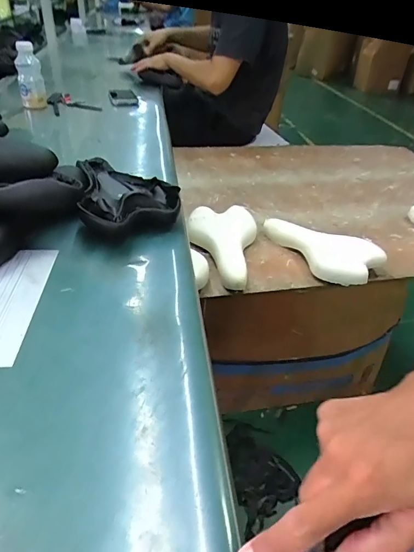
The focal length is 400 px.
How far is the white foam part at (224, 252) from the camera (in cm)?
85.7
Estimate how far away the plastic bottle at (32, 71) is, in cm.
110.2
